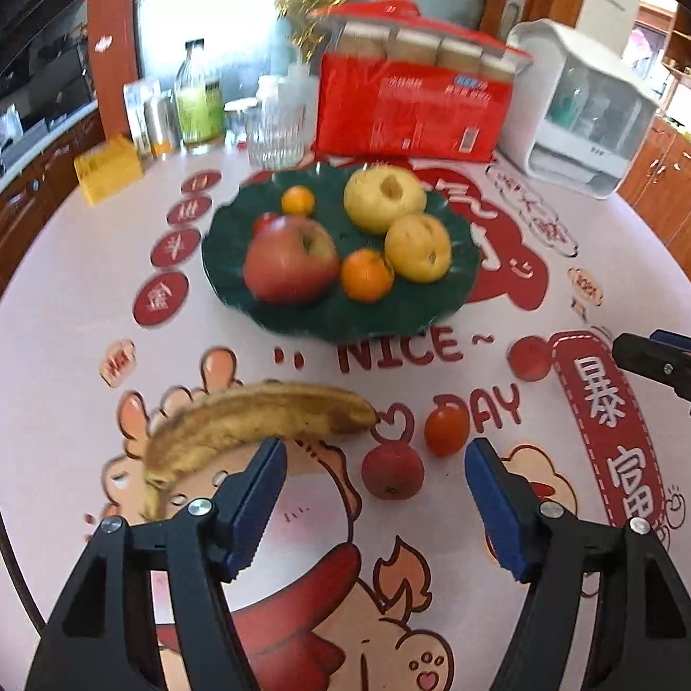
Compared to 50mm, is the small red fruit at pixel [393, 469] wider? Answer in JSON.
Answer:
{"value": false}
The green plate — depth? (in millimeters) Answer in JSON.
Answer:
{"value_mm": 240}
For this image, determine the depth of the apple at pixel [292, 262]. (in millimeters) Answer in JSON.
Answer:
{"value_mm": 194}
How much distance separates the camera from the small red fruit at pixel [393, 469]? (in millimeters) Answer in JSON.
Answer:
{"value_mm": 163}
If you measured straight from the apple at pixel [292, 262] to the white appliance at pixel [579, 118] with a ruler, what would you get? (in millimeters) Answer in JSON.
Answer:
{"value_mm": 529}
